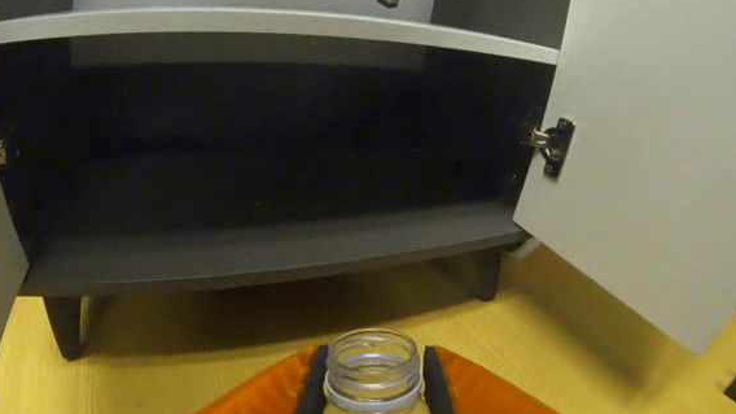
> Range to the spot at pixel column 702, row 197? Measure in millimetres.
229mm.
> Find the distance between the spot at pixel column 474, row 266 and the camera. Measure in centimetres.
46.9cm.
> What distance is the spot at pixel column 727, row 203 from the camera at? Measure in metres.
0.210m.
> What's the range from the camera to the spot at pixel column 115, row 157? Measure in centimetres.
44.1cm.
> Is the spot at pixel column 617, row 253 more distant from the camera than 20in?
No.
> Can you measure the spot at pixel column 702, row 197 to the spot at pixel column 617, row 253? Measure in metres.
0.097m.
